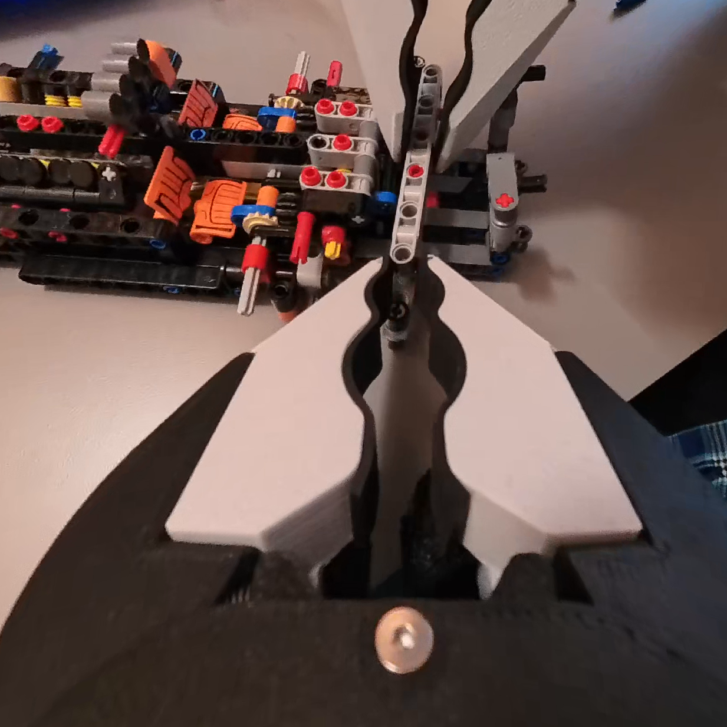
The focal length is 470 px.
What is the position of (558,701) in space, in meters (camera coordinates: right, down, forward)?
(0.019, 0.031, 0.047)

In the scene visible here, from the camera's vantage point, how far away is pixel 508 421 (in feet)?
0.259

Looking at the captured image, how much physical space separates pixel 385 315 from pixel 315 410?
0.169ft

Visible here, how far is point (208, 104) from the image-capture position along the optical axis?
170mm

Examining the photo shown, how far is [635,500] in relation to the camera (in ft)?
0.217

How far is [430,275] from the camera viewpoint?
0.388 feet

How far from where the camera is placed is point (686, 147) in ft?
0.606

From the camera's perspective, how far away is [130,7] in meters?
0.225

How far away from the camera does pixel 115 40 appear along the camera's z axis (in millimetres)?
219

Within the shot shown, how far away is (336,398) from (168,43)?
0.729ft

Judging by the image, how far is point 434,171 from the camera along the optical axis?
0.157 m

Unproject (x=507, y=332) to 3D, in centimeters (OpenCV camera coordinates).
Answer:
(3.1, -0.7, 9.7)

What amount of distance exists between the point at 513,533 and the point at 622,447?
0.024 metres

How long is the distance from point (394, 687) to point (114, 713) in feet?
0.085

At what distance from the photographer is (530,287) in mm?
170

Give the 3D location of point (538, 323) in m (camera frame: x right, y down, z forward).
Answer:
(0.064, -0.016, 0.166)
